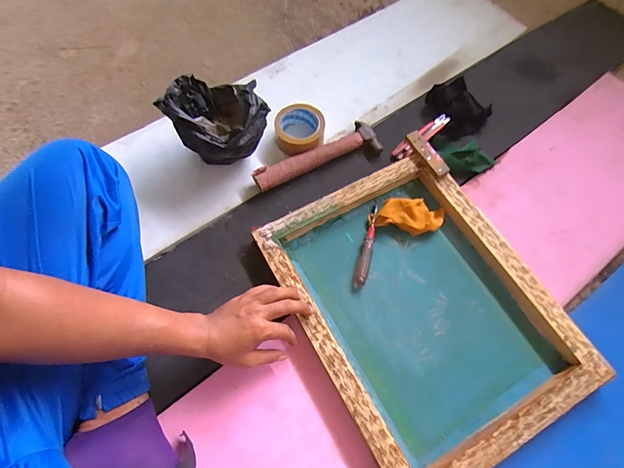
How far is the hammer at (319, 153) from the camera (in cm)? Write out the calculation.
Edge pixels: (252, 176), (376, 134)
Real span parallel to the image plane ≈ 25.5 cm
Span in the image = √((376 − 252)² + (176 − 134)²) = 131 px
Focal length ≈ 360 px
Depth = focal length × real span / span in the image = 360 × 25.5 / 131 = 70.1 cm
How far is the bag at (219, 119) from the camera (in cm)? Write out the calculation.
Edge pixels: (153, 105), (268, 105)
Real span parallel to the image plane ≈ 21.4 cm
Span in the image = 268 − 153 = 115 px
Depth = focal length × real span / span in the image = 360 × 21.4 / 115 = 67.0 cm
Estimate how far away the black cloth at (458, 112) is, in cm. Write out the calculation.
Edge pixels: (432, 86), (479, 131)
Real span parallel to the image plane ≈ 13.8 cm
Span in the image = √((479 − 432)² + (131 − 86)²) = 65 px
Depth = focal length × real span / span in the image = 360 × 13.8 / 65 = 76.4 cm
